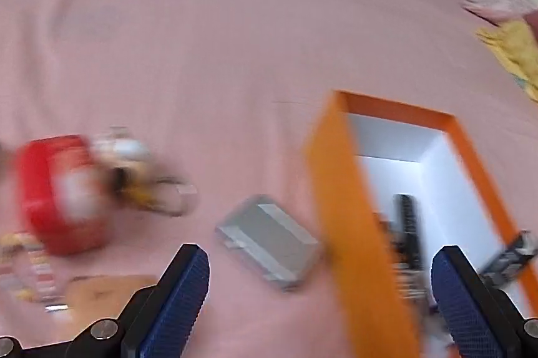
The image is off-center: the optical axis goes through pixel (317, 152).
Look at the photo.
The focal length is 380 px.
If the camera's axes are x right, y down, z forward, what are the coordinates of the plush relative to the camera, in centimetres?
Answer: -11.1, 0.1, 20.6
